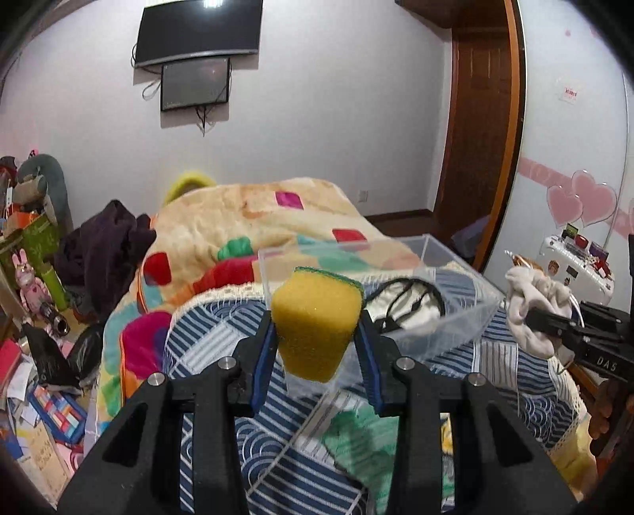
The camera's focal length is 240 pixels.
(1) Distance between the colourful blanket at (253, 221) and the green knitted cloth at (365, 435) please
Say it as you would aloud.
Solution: Five hundred ninety-four millimetres
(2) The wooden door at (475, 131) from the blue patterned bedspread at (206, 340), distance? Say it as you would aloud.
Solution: Two thousand two hundred sixty-seven millimetres
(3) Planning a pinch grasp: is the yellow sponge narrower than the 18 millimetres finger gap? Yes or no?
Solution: No
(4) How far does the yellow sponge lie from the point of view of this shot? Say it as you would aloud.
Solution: Ninety-eight millimetres
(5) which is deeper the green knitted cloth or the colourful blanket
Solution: The colourful blanket
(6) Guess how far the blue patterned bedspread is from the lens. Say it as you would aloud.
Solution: Two hundred forty-two millimetres
